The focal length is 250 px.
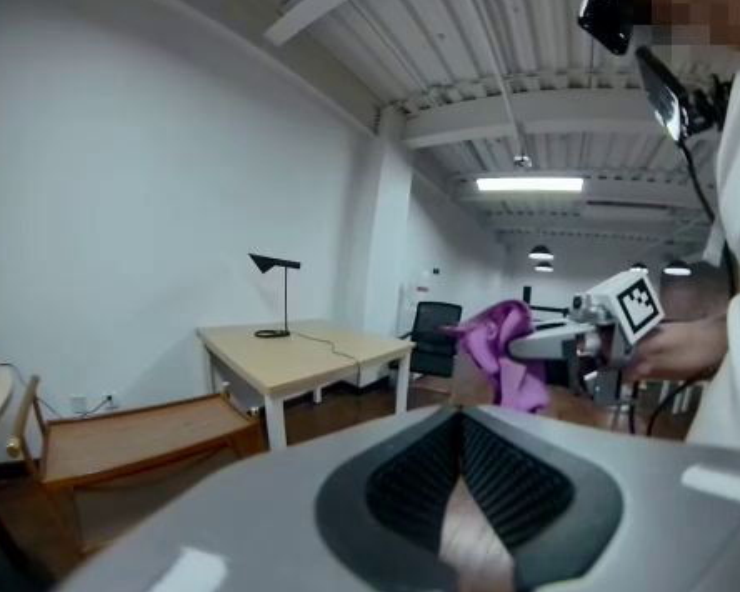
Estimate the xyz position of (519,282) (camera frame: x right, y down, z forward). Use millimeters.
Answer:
(2846, -249, 4262)

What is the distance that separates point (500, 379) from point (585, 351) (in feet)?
0.29

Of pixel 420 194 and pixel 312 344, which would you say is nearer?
pixel 312 344

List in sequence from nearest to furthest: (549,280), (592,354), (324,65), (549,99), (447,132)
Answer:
(592,354) < (549,99) < (324,65) < (447,132) < (549,280)

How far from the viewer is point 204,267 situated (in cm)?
139.6

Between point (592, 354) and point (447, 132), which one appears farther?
point (447, 132)

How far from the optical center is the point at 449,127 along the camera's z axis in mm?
1808

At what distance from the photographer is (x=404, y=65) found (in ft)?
4.89

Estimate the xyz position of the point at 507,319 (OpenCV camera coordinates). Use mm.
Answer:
(136, 25, 226)

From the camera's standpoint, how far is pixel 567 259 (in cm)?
367.4

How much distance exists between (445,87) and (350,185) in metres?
1.15

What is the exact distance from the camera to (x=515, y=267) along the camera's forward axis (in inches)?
169.33

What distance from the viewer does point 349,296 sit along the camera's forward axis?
2.19 meters

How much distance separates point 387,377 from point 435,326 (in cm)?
70.4

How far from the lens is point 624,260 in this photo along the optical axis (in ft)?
9.91

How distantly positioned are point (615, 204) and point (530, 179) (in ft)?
5.90

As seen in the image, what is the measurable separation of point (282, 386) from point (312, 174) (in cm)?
153.8

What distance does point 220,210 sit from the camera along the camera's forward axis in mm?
1409

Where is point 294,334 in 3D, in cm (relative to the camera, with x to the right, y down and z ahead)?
(-45.4, 22.7, 152.6)

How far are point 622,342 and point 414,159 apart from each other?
2.86 meters

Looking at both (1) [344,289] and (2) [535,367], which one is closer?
(2) [535,367]

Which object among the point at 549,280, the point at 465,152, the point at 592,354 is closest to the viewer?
the point at 592,354

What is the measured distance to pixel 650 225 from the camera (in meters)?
2.45
